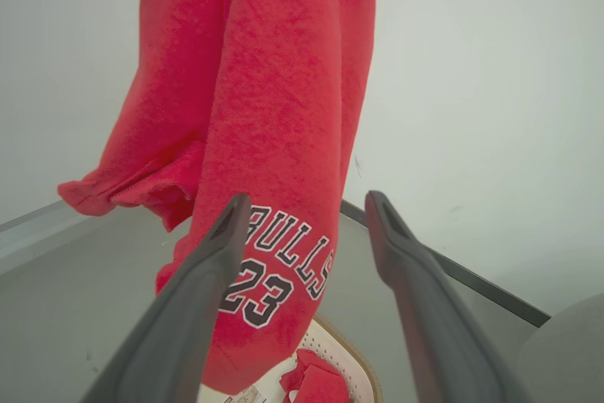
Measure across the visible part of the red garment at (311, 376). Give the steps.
Physical span ≈ 9.0 cm
Edge pixels: (282, 376), (342, 376)
Span in pixels = 342 − 282 = 60 px
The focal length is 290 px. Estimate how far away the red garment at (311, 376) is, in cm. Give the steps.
Depth = focal length × physical span / span in pixels = 290 × 9.0 / 60 = 43.5 cm
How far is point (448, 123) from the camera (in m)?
0.608
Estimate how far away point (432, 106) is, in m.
0.610
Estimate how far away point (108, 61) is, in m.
0.648
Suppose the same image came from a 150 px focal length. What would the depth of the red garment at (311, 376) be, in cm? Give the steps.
Depth = focal length × physical span / span in pixels = 150 × 9.0 / 60 = 22.5 cm
